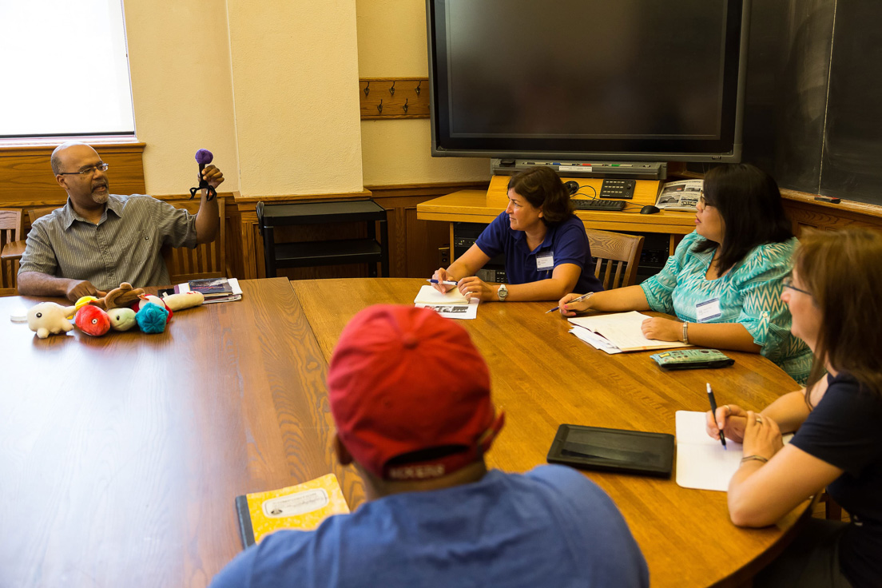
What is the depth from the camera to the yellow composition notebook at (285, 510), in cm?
112.3
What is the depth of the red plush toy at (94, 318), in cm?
201.0
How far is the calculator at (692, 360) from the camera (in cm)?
167.9
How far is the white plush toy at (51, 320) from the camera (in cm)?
202.7
